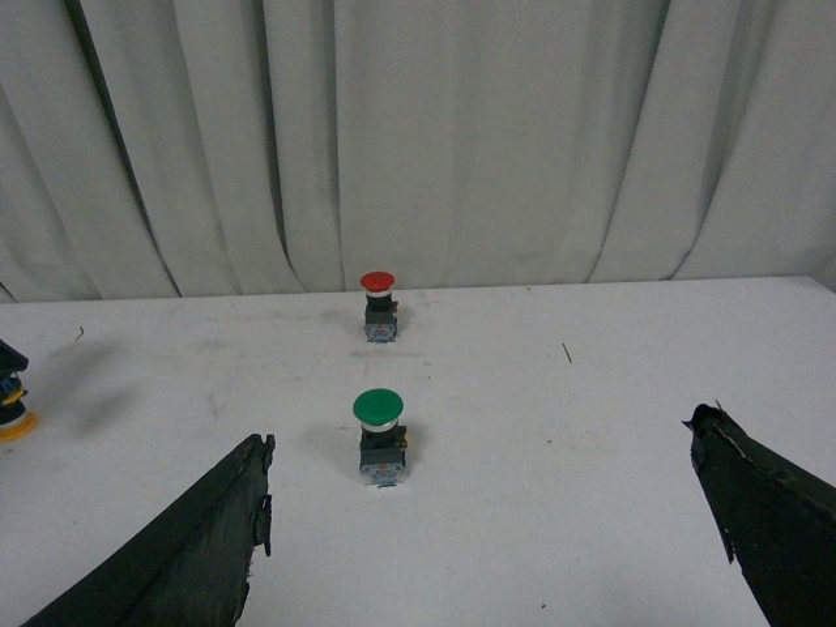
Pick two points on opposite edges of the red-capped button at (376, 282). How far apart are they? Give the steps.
True span ≈ 3.7 cm
Edges: (361, 282), (393, 282)
Apparent span = 393 - 361 = 32 px
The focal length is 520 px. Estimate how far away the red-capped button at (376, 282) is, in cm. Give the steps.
Depth = focal length * true span / apparent span = 520 * 3.7 / 32 = 60.1 cm
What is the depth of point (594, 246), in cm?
68.3
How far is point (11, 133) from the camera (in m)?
0.58
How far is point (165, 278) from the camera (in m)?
0.70
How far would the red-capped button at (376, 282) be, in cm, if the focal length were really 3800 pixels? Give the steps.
Depth = focal length * true span / apparent span = 3800 * 3.7 / 32 = 439.4 cm
